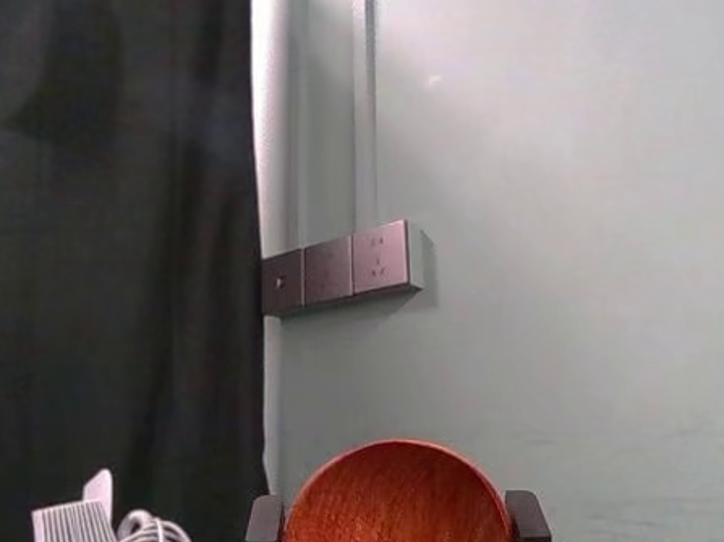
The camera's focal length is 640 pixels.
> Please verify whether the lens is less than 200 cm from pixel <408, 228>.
yep
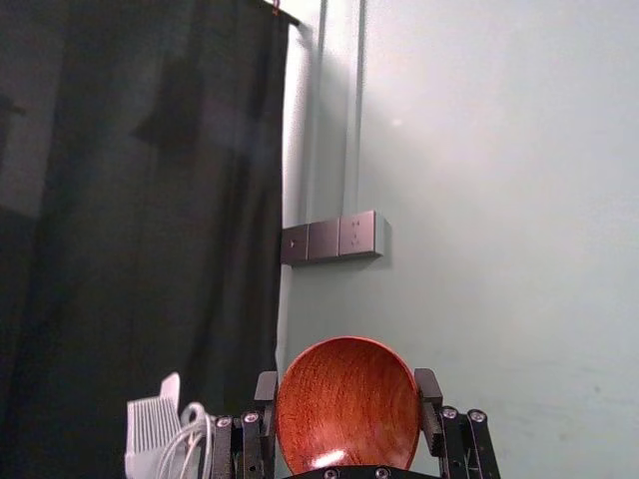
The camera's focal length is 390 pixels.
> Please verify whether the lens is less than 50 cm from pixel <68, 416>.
nope
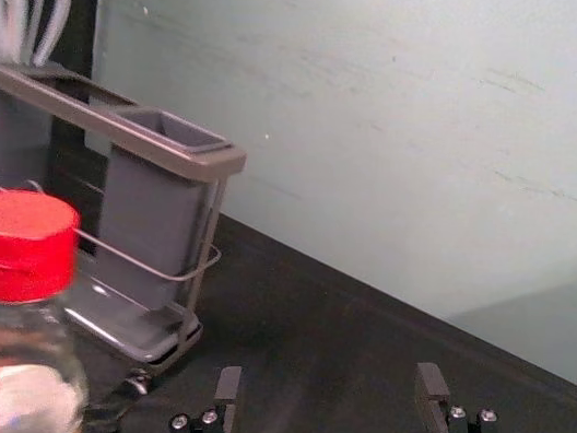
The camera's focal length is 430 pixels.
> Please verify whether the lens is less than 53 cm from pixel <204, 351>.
yep
